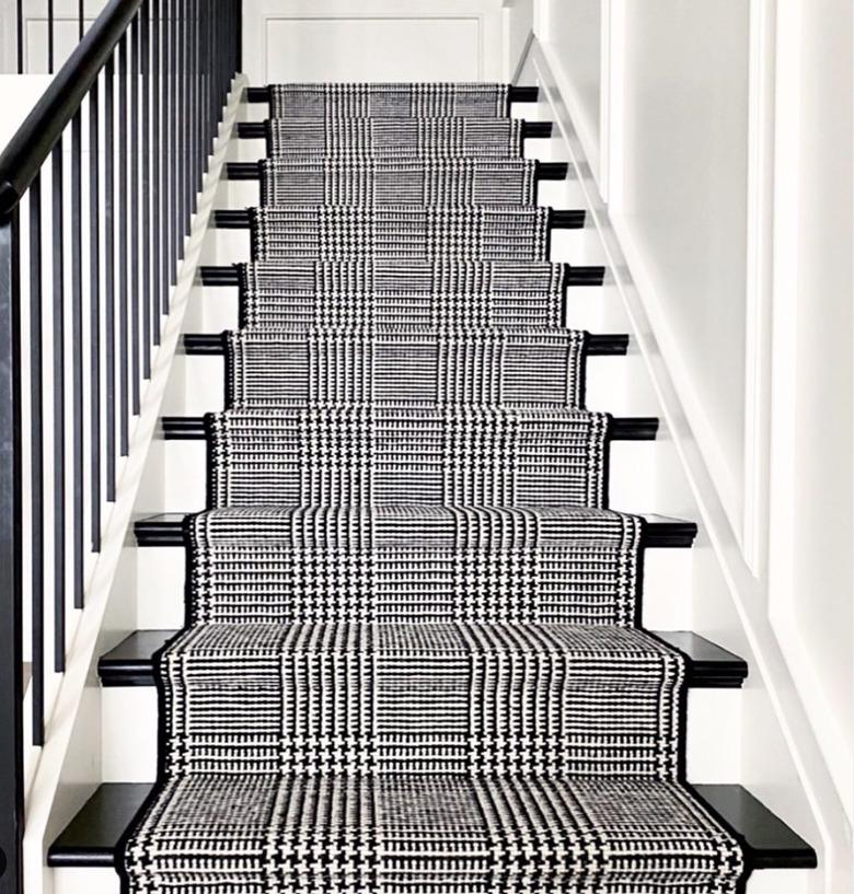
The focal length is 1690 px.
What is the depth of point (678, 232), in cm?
290.9
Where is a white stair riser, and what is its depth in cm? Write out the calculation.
Pixel: (140, 734)
Edges: (105, 734), (736, 734)
Apparent span = 736 - 105 = 631 px
True span ~ 93.0 cm
Distance from the camera = focal length * true span / apparent span = 1690 * 93.0 / 631 = 249.1 cm
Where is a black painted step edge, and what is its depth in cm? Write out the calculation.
Pixel: (129, 799)
Edges: (69, 826), (814, 854)
Apparent span = sqrt((814 - 69)**2 + (854 - 826)**2) = 746 px
True span ~ 101.6 cm
Distance from the camera = focal length * true span / apparent span = 1690 * 101.6 / 746 = 230.2 cm
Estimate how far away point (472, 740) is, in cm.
250.9
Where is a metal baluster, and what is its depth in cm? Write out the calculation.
Pixel: (37, 485)
Edges: (37, 174), (37, 743)
Apparent span = 743 - 174 = 569 px
True span ~ 77.7 cm
Distance from the camera = focal length * true span / apparent span = 1690 * 77.7 / 569 = 230.8 cm
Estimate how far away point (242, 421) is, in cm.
295.0
